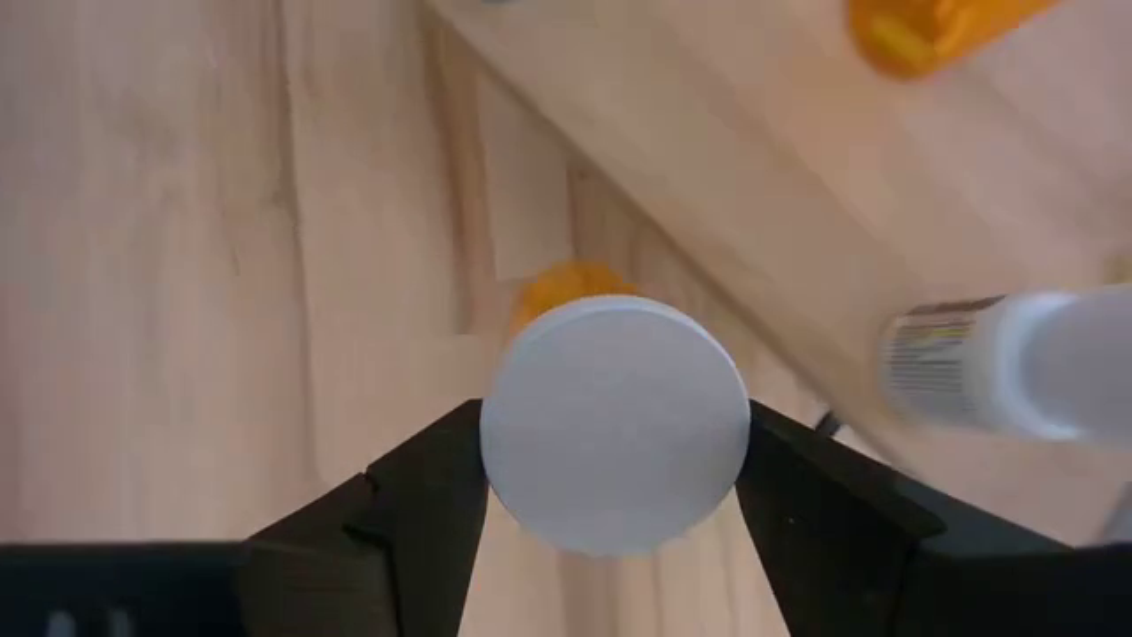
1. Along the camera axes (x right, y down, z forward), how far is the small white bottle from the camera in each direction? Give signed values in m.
(0.102, 0.010, 0.131)
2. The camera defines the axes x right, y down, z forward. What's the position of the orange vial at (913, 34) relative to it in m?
(0.103, -0.083, 0.165)
